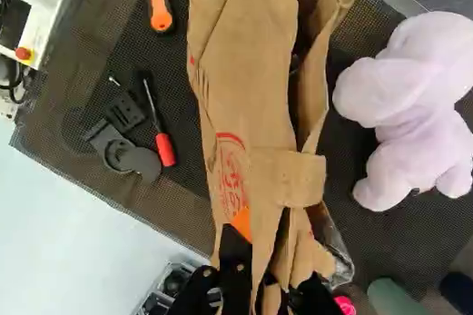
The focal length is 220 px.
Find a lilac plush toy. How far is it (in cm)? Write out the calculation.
Position in the image: (422, 107)
Opposite edges: (407, 19), (438, 190)
Apparent size = sqrt((438 - 407)^2 + (190 - 19)^2) = 174 px
Physical size ≈ 25.3 cm
Depth = focal length * physical size / apparent size = 220 * 25.3 / 174 = 32.0 cm
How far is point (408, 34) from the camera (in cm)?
27.9
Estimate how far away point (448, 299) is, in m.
0.473
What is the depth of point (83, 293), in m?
1.199
